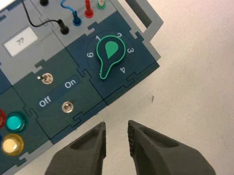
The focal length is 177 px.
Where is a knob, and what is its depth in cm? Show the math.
Position in the image: (111, 54)
Opposite edges: (98, 57), (123, 57)
Apparent size = 123 - 98 = 25 px
Real size ~ 3.6 cm
Distance from the camera = focal length * real size / apparent size = 177 * 3.6 / 25 = 25.5 cm
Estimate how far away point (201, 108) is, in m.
0.35
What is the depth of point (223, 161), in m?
0.34
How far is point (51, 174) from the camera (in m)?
0.07
